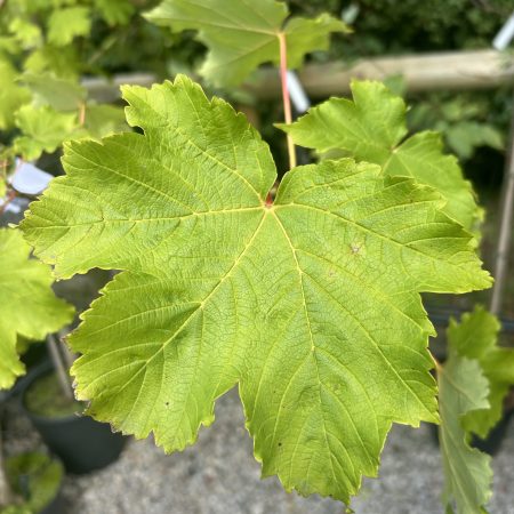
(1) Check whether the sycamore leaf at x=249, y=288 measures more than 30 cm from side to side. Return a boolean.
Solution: False
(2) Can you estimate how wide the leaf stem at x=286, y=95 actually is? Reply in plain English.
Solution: About 0.3 cm, judging by the image.
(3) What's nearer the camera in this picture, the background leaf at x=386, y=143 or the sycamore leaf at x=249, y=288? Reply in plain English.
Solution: The sycamore leaf is closer to the camera.
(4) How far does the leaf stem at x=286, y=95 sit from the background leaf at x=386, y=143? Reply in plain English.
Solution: 4.9 cm or so.
